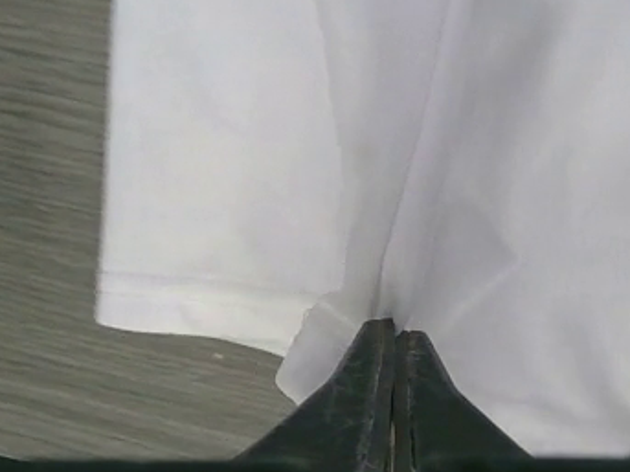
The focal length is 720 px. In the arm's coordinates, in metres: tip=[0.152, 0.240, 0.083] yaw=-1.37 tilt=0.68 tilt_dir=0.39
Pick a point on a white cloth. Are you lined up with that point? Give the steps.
White cloth: at (454, 79)
Spot straight below the gripper: (430, 280)
Gap right in the picture ≈ 0.006 m
Gap up in the picture ≈ 0.057 m
Picture right, in the arm's axes = (cos(yaw), sin(yaw)) = (cos(-1.37), sin(-1.37)) = (0.199, -0.980)
Picture up, in the arm's axes = (-sin(yaw), cos(yaw)) = (0.980, 0.199)
Move = gap right × picture right + gap up × picture up = 0.006 × (0.199, -0.980) + 0.057 × (0.980, 0.199) = (0.057, 0.005) m
New position = tip + move = (0.152, 0.240) + (0.057, 0.005) = (0.209, 0.245) m
Length of the move = √(0.057² + 0.005²) = 0.057 m
Lined up (within 0.02 m)? 0.057 ≥ 0.02, so no
